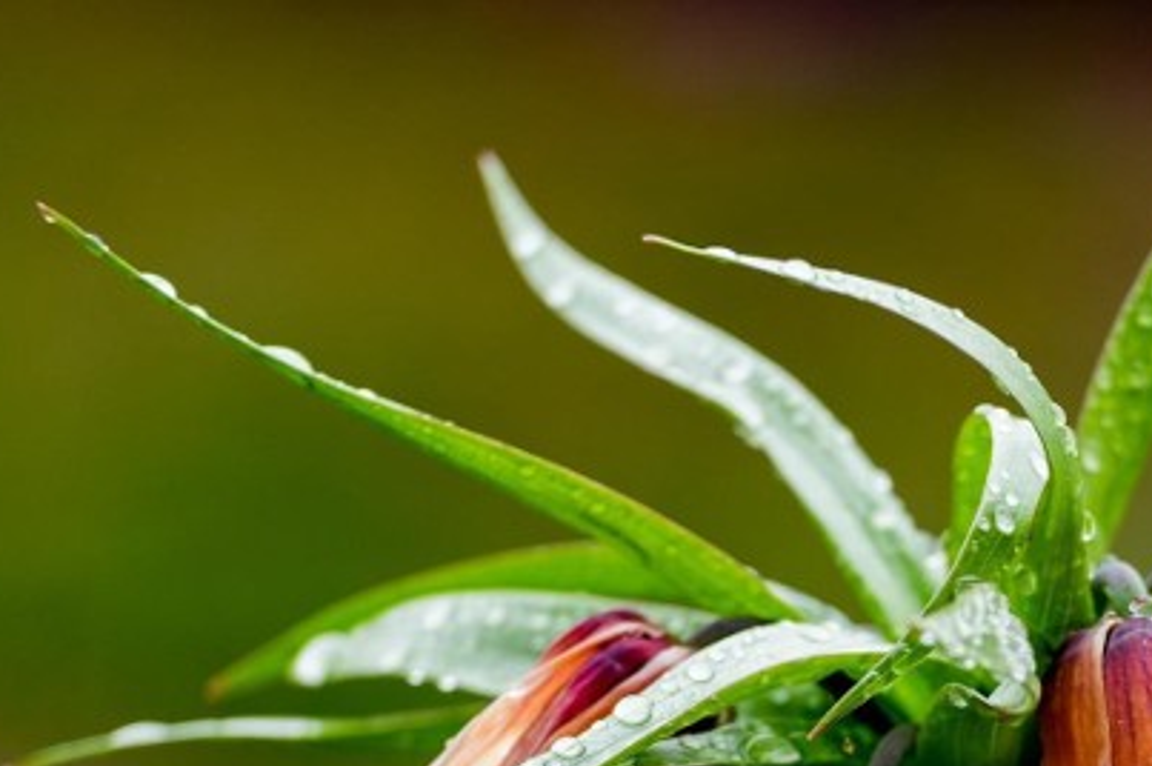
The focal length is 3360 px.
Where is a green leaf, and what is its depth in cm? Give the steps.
Position in the image: (501, 464)
Edge pixels: (44, 218), (793, 613)
Span in pixels = sqrt((793 - 44)^2 + (613 - 218)^2) = 847 px
Real span ≈ 9.6 cm
Distance = focal length * real span / span in pixels = 3360 * 9.6 / 847 = 38.1 cm
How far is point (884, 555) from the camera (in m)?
0.40
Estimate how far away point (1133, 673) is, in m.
0.35
